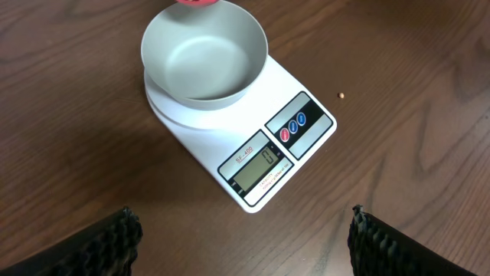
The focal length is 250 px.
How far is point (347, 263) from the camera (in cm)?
26.1
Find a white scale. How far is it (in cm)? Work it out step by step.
Pixel: (253, 140)
Endpoints: (191, 153), (279, 65)
Size in the image = √((279 - 191)² + (153 - 65)²) = 124 px
Actual size ≈ 15.0 cm
Distance = focal length · actual size / size in the image = 250 · 15.0 / 124 = 30.2 cm
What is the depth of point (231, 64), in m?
0.281
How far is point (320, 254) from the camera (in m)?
0.262
